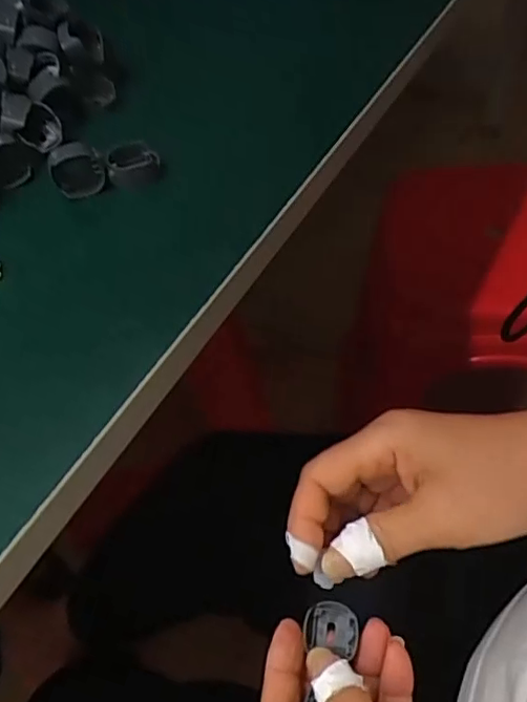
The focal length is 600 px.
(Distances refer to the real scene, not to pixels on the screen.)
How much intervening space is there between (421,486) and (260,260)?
0.140 metres

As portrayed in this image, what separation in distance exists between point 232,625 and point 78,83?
1.456 ft

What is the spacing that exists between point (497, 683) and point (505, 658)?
0.53 inches

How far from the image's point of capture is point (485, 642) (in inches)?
13.51

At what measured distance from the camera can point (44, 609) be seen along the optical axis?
78.1 cm

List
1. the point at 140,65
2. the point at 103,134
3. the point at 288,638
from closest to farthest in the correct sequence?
the point at 288,638 → the point at 103,134 → the point at 140,65

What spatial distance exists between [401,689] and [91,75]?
389 mm

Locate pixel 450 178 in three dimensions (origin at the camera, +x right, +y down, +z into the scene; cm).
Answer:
(23.6, -21.7, 76.8)

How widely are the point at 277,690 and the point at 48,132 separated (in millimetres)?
326

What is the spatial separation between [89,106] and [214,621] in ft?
1.449

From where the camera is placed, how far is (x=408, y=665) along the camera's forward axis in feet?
0.901

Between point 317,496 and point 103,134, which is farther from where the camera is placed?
point 103,134

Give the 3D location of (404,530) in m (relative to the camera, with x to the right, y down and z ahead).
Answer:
(0.061, 0.078, 0.262)

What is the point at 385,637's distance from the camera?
27.9cm

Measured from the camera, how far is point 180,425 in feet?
1.934

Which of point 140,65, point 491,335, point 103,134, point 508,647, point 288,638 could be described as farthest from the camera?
point 491,335

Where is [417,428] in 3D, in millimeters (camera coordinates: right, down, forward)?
(69, 35, 271)

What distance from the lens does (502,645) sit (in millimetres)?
327

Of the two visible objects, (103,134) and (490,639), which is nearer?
(490,639)

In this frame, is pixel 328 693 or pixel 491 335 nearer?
pixel 328 693

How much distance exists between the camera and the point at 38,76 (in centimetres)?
36.8

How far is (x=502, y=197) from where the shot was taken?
755 mm

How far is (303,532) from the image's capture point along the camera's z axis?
272 mm
